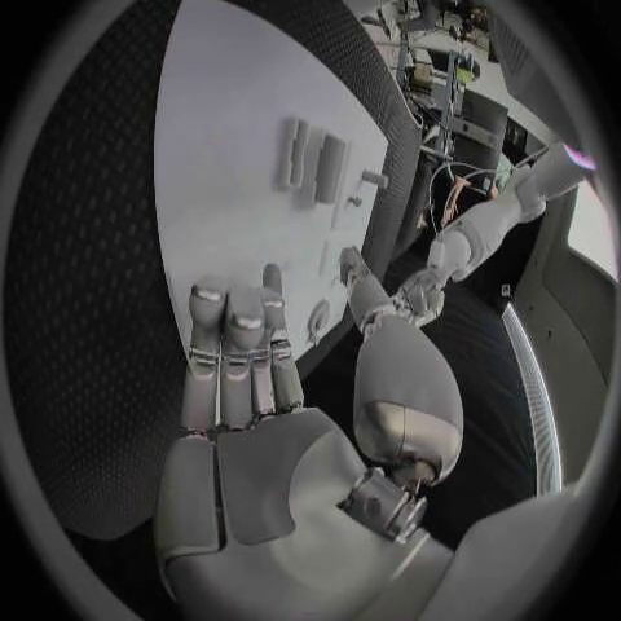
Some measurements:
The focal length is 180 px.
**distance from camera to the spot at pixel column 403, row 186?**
It's roughly 490 mm from the lens.

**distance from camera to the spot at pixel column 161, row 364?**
It's roughly 135 mm from the lens.

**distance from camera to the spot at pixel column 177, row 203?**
It's roughly 97 mm from the lens.

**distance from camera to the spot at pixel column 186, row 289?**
It's roughly 132 mm from the lens.

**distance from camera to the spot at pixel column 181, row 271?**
It's roughly 121 mm from the lens.

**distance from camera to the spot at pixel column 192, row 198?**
It's roughly 104 mm from the lens.

